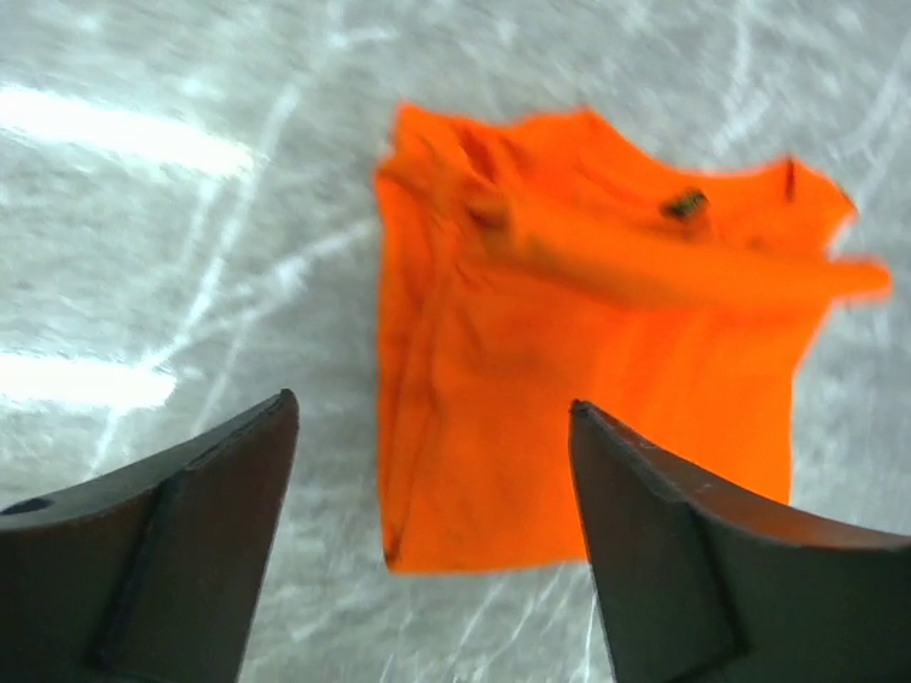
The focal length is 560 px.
[request] how much further forward from fingertips to the orange t-shirt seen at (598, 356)
Reply in plain English.
[reply] Along where the gripper points, the separation between its tips and the orange t-shirt is 3.3 in.
[request] Figure out whether the orange t-shirt lies left or right of the hand. Reply in plain English.
[reply] Horizontally, the orange t-shirt is offset from the gripper to the right.
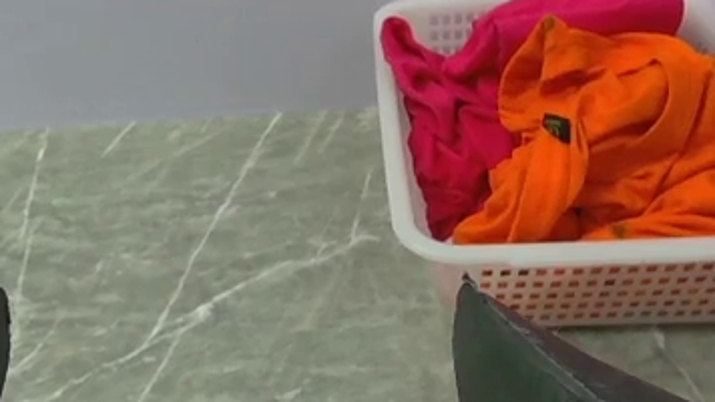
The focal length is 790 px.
[request] how much further forward from fingertips to the basket seen at (601, 272)
Reply in plain English.
[reply] Along where the gripper points, the separation between its tips and the basket seen at (601, 272) is 7.4 in.
[request] Figure out whether the basket seen at (601, 272) lies left or right of the hand. Reply in plain English.
[reply] Horizontally, the basket seen at (601, 272) is offset from the gripper to the right.
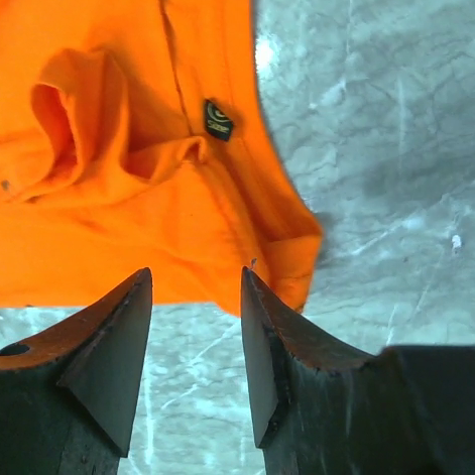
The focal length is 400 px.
[request] how much further forward from fingertips to the orange t-shirt seen at (81, 142)
Reply in plain English.
[reply] Along where the gripper points, the separation between its tips and the orange t-shirt seen at (81, 142) is 2.4 in.
[request] Figure out whether the orange t-shirt seen at (81, 142) lies left or right of the hand. Reply in plain English.
[reply] Horizontally, the orange t-shirt seen at (81, 142) is offset from the gripper to the left.
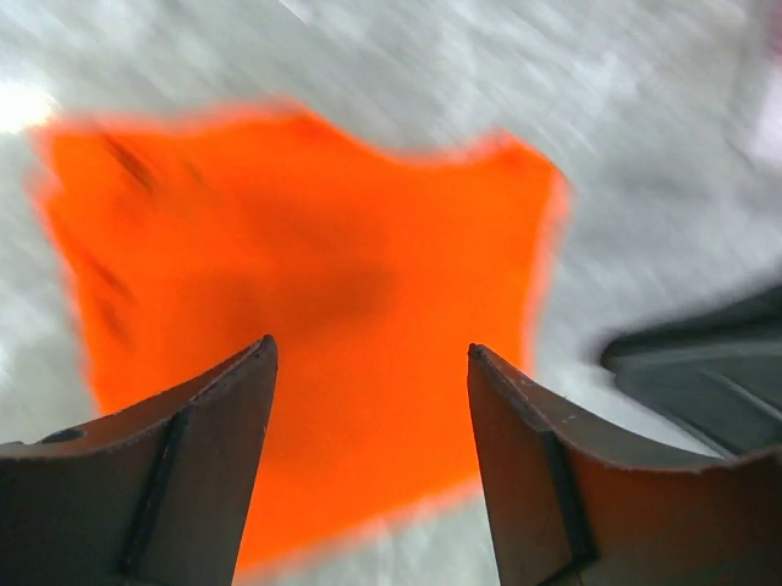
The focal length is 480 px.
[request] how much further forward from fingertips to the orange t-shirt seen at (306, 244)
Reply in plain English.
[reply] Along where the gripper points, the separation between its tips and the orange t-shirt seen at (306, 244) is 3.0 in.
[request] Figure out whether the orange t-shirt seen at (306, 244) lies left or right of the hand. Reply in plain English.
[reply] Horizontally, the orange t-shirt seen at (306, 244) is offset from the gripper to the left.
